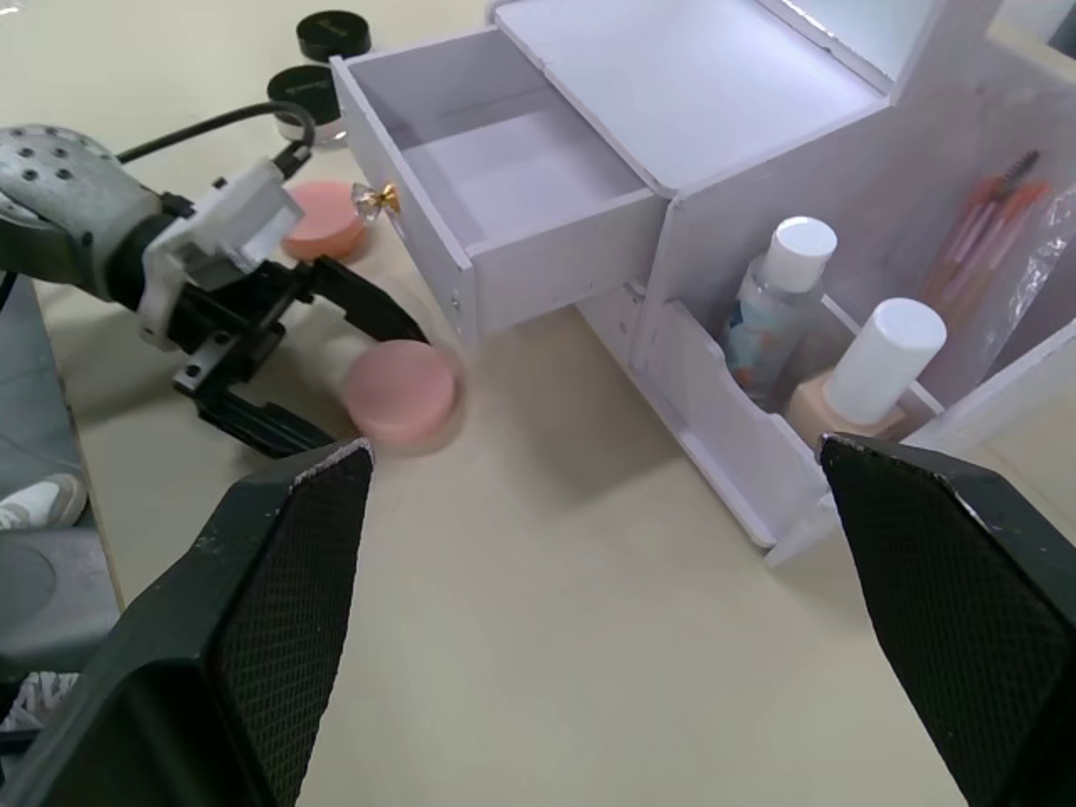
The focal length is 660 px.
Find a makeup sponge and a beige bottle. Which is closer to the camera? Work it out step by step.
Makeup sponge: pixel (400, 382), depth ≈ 32.9 cm
Beige bottle: pixel (853, 395), depth ≈ 23.9 cm
Depths: 23.9 < 32.9
Closer: beige bottle
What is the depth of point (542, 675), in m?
0.264
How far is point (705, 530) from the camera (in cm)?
30.2
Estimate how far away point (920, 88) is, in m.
0.266
